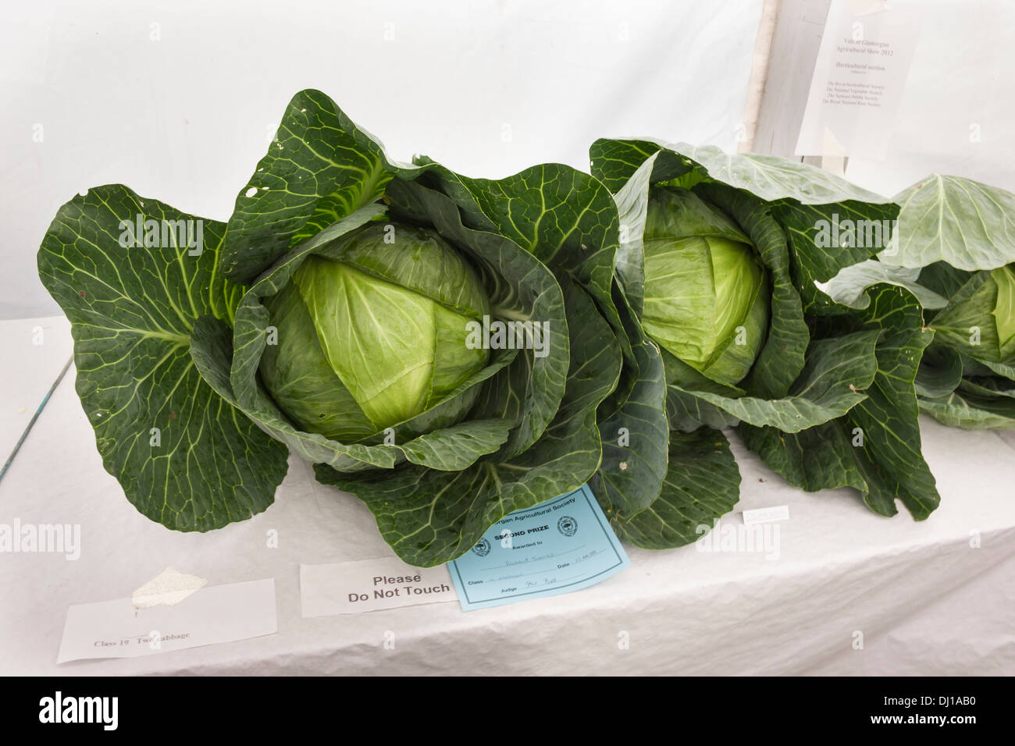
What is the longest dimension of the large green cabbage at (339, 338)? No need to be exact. 56 centimetres
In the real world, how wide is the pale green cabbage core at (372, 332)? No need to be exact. 24 centimetres
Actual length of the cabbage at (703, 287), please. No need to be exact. 23 centimetres
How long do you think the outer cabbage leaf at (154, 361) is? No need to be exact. 36 centimetres
